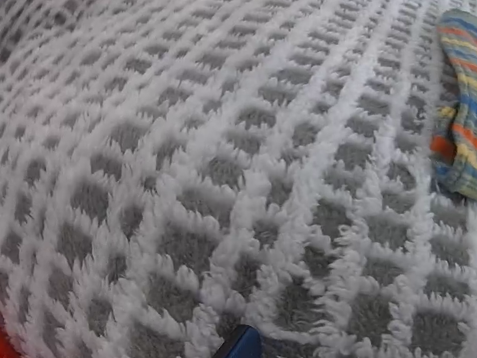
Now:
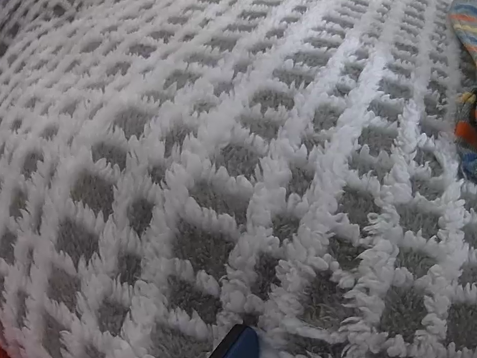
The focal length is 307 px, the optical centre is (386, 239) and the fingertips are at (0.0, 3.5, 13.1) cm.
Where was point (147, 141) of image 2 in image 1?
[141, 154]
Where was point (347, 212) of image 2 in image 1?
[321, 224]
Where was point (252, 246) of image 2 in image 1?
[234, 246]
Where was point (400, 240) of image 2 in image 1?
[368, 251]
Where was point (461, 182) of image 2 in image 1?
[433, 195]
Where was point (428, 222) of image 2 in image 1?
[397, 234]
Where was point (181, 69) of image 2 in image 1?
[174, 87]
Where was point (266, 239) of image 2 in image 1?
[247, 241]
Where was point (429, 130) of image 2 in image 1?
[404, 145]
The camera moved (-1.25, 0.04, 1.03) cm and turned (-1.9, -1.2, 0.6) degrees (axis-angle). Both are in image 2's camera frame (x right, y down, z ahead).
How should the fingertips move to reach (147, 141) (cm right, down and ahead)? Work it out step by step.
Same point in image 1: (141, 154)
Lens distortion: too large to triangulate
Depth by eye ≈ 13.2 cm
Right of the camera ≈ -14.0 cm
Down from the camera ≈ -5.7 cm
From the fingertips = (right, down, depth) − fingertips = (-14.0, -5.7, 13.2) − (0.0, 3.5, 13.1) = (-14.0, -9.2, 0.1) cm
If I closed now, would that point be between the fingertips? no
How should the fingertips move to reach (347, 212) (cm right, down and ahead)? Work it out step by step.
Same point in image 1: (321, 224)
Lens distortion: small
With the camera's turn undone = (321, 224) rotated by (1.9, 1.2, -0.6) degrees = (327, 215)
Parallax in x = 327 − 347 = -20 px
Pixels from centre = 327 − 386 = -59 px
Depth = (focal length × move right − pixels from centre × move ahead) ÷ parallax = (307 × (-1.25) − (-59) × 1.03) ÷ (-20) = (-383.75 − (-60.77)) ÷ (-20) = -322.98 ÷ (-20) = 16.1 cm
Right of the camera = (x − centre x) × depth ÷ focal length = (347 − 386) × 16.1 ÷ 307 = -2.0 cm
Down from the camera = (y − centre y) × depth ÷ focal length = (212 − 239) × 16.1 ÷ 307 = -1.4 cm
From the fingertips = (right, down, depth) − fingertips = (-2.0, -1.4, 16.1) − (0.0, 3.5, 13.1) = (-2.0, -4.9, 3.0) cm
If I closed now, would that point be between the fingertips? no
